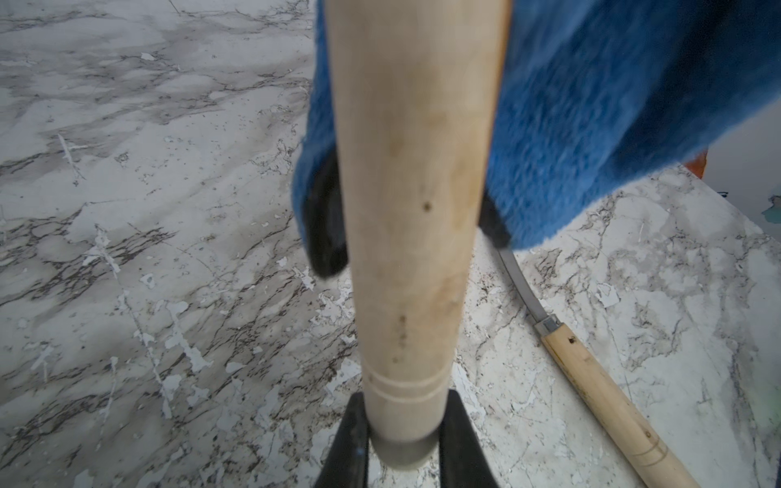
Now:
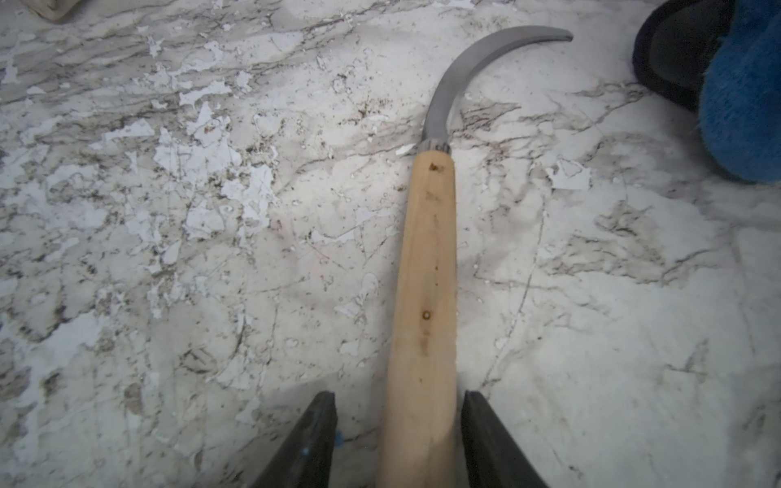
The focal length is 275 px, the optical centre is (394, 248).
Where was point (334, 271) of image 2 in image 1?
[540, 427]
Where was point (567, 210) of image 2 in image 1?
[618, 321]
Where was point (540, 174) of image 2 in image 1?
[595, 300]
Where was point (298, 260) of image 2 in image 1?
[517, 430]
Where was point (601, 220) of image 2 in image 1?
[634, 321]
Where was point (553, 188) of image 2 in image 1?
[605, 308]
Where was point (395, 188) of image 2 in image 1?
[535, 345]
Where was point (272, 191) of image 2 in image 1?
[472, 383]
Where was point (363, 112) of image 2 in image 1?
[486, 289]
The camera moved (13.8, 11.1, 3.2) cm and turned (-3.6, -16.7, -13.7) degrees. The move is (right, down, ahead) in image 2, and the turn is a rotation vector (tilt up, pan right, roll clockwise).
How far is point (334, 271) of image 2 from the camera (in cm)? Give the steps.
Same point in image 1: (540, 427)
Lens distortion: small, but non-square pixels can throw off triangulation
Depth ≈ 11.8 cm
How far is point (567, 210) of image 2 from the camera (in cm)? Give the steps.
Same point in image 1: (618, 321)
Lens distortion: small
Without the rotation = (618, 321) rotated by (3.6, 16.7, 13.7) degrees = (754, 404)
Parallax in y = 404 - 210 = 194 px
Pixels from centre = 404 - 248 = 156 px
Depth = (focal length * move down - pixels from centre * move ahead) / parallax = (275 * 11.1 - 156 * 3.2) / 194 = (3052.5 - 499.2) / 194 = 2553.3 / 194 = 13.2 cm
